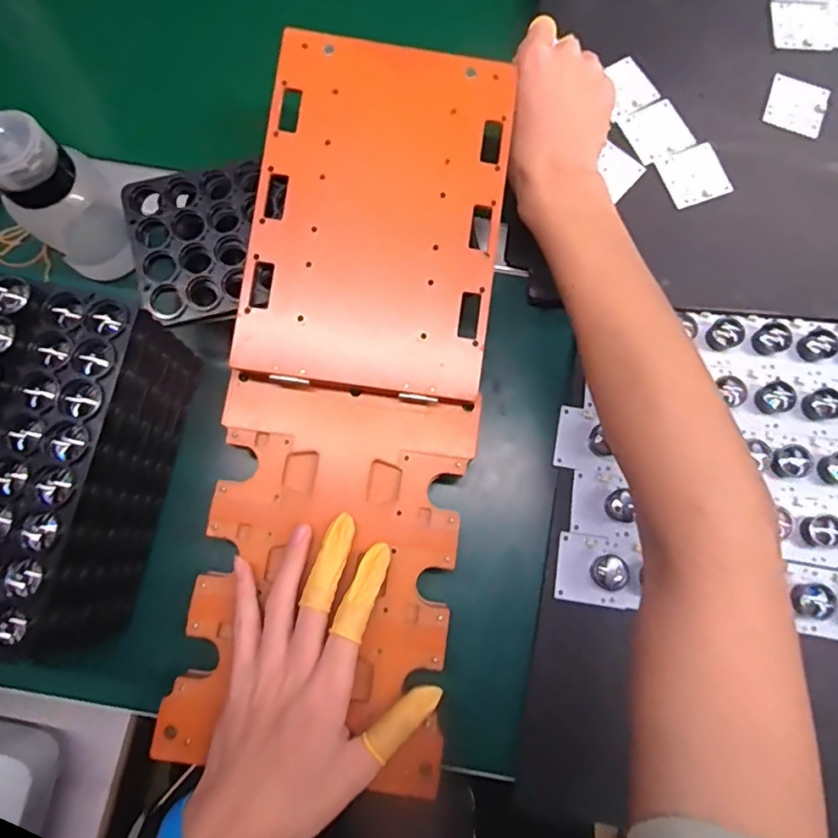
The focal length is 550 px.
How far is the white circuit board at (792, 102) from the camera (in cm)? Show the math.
Edges: (767, 97), (825, 116)
True size ≈ 4.8 cm
Size in pixels = √((825 - 767)² + (116 - 97)²) = 61 px
Distance = focal length × true size / size in pixels = 550 × 4.8 / 61 = 43.3 cm
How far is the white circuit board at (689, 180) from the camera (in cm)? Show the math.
Edges: (665, 187), (722, 165)
True size ≈ 4.7 cm
Size in pixels = √((722 - 665)² + (187 - 165)²) = 61 px
Distance = focal length × true size / size in pixels = 550 × 4.7 / 61 = 42.4 cm
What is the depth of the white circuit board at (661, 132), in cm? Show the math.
Edges: (631, 147), (683, 121)
True size ≈ 4.6 cm
Size in pixels = √((683 - 631)² + (147 - 121)²) = 58 px
Distance = focal length × true size / size in pixels = 550 × 4.6 / 58 = 43.6 cm
